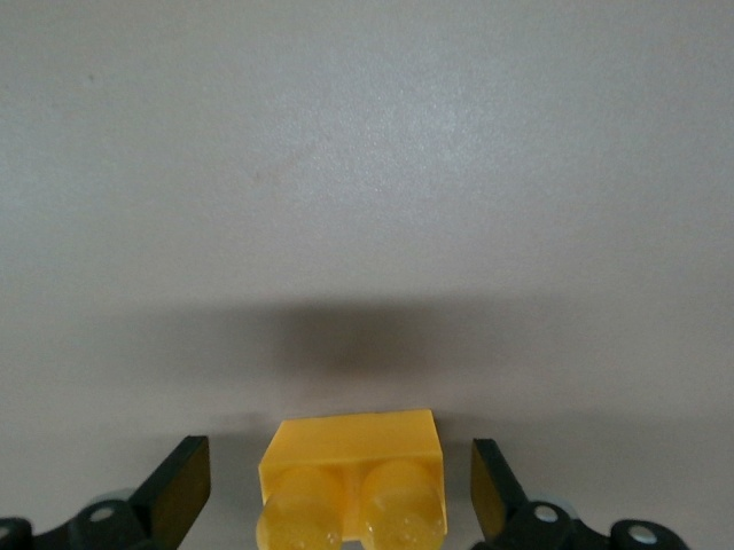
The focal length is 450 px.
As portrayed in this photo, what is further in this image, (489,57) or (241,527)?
(241,527)

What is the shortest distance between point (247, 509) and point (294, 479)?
0.209 ft

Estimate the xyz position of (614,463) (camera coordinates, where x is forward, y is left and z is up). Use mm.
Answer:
(181, -100, -75)

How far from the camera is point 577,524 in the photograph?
4.03 inches

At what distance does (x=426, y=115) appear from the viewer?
6.60 inches

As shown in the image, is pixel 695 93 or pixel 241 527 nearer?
pixel 695 93

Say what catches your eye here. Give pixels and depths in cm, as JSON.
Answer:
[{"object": "block", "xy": [350, 480], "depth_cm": 14.5}]

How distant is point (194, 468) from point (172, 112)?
0.13m

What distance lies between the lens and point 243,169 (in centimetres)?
17.1

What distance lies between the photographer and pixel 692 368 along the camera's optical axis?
176mm

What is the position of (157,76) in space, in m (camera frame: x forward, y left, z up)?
(0.168, 0.081, 0.078)

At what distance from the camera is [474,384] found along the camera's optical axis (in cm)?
17.8

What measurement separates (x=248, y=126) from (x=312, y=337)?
0.09m

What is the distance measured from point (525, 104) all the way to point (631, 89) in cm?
4.0

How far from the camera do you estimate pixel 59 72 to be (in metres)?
0.17

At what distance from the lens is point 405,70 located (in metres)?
0.17

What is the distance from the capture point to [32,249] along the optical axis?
0.17 m
